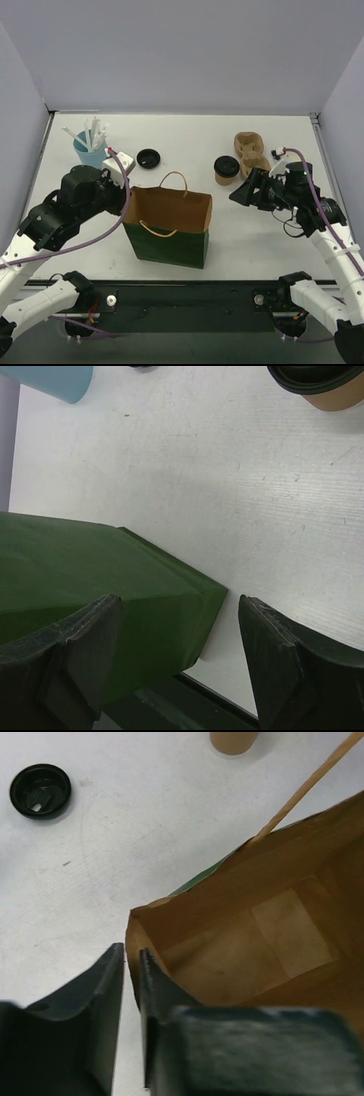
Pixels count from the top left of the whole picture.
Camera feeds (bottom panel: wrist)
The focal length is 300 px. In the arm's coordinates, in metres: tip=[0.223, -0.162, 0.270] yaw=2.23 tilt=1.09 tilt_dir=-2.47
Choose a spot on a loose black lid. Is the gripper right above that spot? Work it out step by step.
Loose black lid: pixel (40, 790)
Going straight down, the gripper lands at: (142, 968)
Offset right in the picture ≈ -0.155 m
Offset up in the picture ≈ 0.259 m
Picture right, in the arm's axes = (cos(yaw), sin(yaw)) = (cos(2.23), sin(2.23)) = (-0.612, 0.790)
Picture up, in the arm's axes = (-sin(yaw), cos(yaw)) = (-0.790, -0.612)
Move = offset right · picture right + offset up · picture up = -0.155 · (-0.612, 0.790) + 0.259 · (-0.790, -0.612) = (-0.110, -0.281) m
Goal = tip + move = (0.223, -0.162) + (-0.110, -0.281) = (0.113, -0.443) m
Distance to move = √((-0.110)² + (-0.281)²) = 0.302 m
Lined up (within 0.02 m)? 0.302 ≥ 0.02, so no
